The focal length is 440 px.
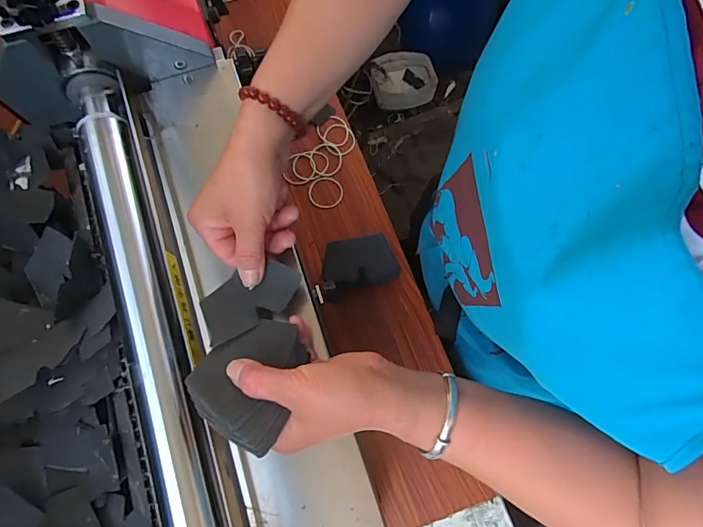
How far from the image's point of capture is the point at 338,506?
34.9 centimetres

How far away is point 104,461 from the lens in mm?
408

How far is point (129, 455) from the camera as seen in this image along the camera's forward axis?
411 millimetres

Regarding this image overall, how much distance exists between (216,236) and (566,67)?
0.26 metres

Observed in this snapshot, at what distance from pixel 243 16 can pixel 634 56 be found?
2.230 feet

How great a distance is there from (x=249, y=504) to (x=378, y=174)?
113.4cm

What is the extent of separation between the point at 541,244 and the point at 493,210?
0.125 feet

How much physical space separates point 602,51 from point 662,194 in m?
0.07

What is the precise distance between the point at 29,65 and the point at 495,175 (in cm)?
41.5

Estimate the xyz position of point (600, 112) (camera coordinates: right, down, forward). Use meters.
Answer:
(0.107, -0.065, 0.187)

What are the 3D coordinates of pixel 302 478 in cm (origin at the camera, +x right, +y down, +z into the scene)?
(-3.9, 17.3, 35.3)

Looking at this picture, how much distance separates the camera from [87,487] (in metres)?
0.41

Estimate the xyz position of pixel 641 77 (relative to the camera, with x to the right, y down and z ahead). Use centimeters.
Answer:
(11.5, -7.4, 17.2)

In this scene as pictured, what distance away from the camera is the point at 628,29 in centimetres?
17.3

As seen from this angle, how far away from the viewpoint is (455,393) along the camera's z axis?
0.31 metres

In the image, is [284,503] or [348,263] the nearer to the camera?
[284,503]

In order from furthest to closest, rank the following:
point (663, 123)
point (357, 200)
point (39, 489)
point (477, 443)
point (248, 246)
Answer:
point (357, 200)
point (39, 489)
point (248, 246)
point (477, 443)
point (663, 123)

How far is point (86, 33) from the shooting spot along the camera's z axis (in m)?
0.39

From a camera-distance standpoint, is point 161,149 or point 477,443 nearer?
point 477,443

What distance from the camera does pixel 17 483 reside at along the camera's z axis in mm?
414

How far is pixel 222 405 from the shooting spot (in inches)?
11.52

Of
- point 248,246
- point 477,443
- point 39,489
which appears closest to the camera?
point 477,443

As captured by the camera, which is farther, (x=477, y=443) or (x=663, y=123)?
(x=477, y=443)
